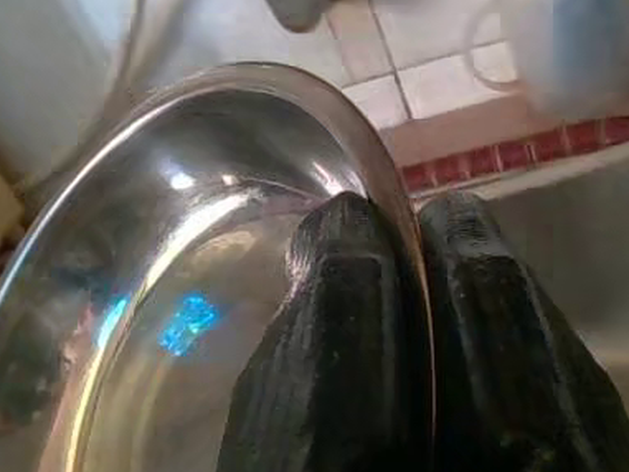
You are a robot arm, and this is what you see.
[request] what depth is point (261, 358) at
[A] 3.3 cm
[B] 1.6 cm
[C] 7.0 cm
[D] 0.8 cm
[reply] C
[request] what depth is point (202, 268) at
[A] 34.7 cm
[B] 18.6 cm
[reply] B
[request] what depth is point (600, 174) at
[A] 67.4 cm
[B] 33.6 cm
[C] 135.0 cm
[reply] B
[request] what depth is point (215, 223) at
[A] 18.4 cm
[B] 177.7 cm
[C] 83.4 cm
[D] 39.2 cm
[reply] A
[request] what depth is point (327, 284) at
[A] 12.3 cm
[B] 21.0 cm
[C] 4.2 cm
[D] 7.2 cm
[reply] D
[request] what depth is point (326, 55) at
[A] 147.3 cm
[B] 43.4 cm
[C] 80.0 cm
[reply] B
